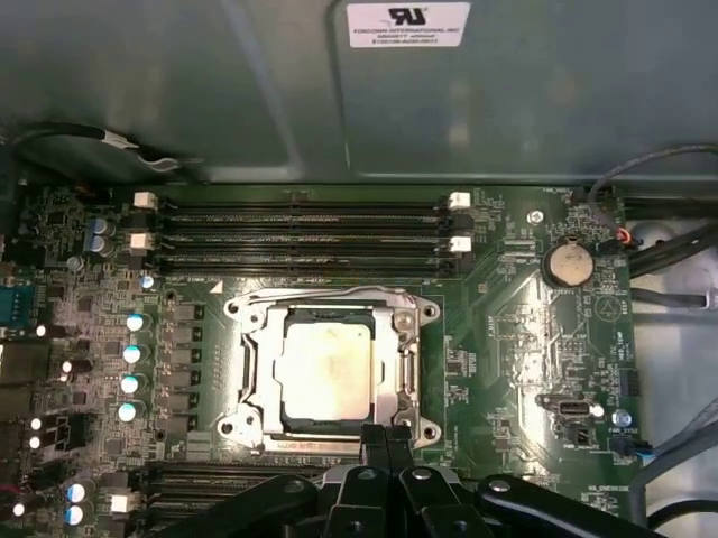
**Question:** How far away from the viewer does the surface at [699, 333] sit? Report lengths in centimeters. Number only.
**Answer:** 22.1

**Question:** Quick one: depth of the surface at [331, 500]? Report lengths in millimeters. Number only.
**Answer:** 109

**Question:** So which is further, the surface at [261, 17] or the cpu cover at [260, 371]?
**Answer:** cpu cover at [260, 371]

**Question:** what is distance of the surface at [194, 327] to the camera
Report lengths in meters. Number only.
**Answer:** 0.209

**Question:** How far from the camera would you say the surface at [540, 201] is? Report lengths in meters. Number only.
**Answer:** 0.219

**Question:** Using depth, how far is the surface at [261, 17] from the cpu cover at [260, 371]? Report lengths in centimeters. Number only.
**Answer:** 14.5

